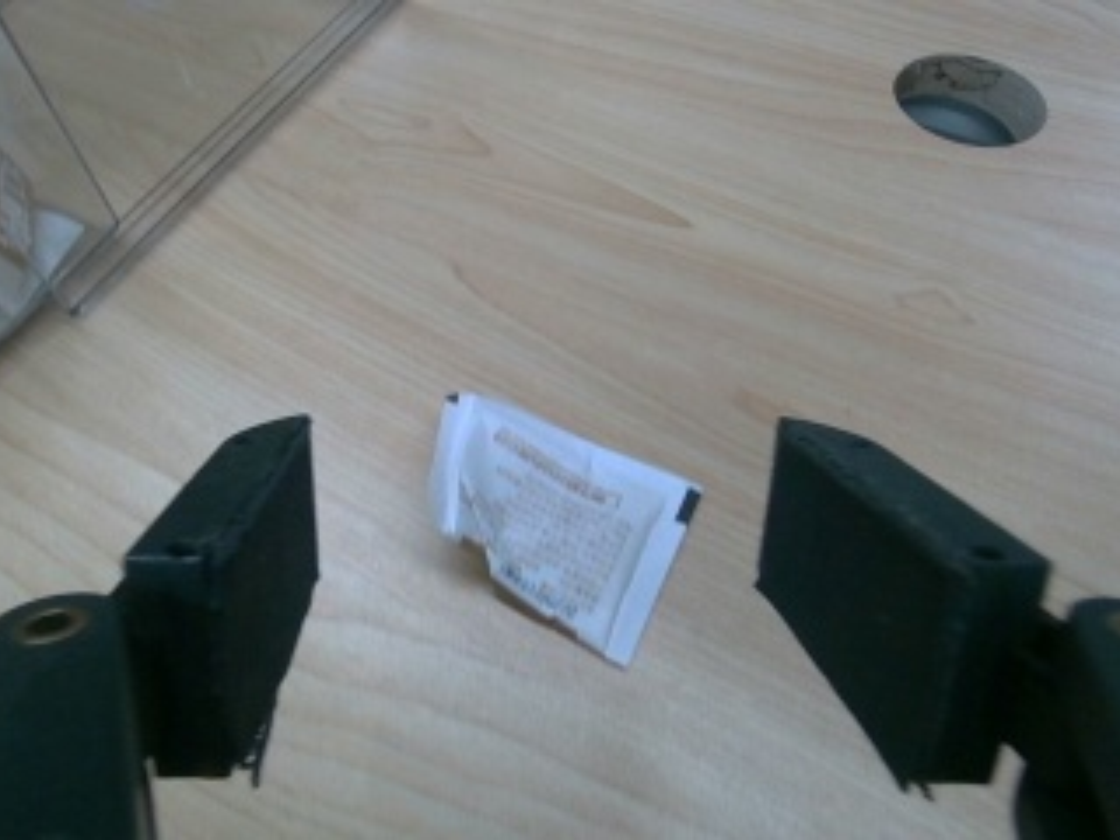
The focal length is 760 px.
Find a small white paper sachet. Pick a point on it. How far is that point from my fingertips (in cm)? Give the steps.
Where the fingertips would meet: at (534, 463), depth: about 11.2 cm
Small white paper sachet: at (575, 516), depth: about 18.4 cm
Forward = object depth - fingertip depth = 18.4 - 11.2 = 7.2 cm
Right of the fingertips: about 1.5 cm
Down from the fingertips: about 1.7 cm
Total distance = sqrt(forward^2 + right^2 + down^2) = sqrt(7.2^2 + 1.5^2 + 1.7^2) = 7.5 cm
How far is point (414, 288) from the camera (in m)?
0.228
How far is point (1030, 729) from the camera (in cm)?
6.7
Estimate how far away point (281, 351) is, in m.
0.218
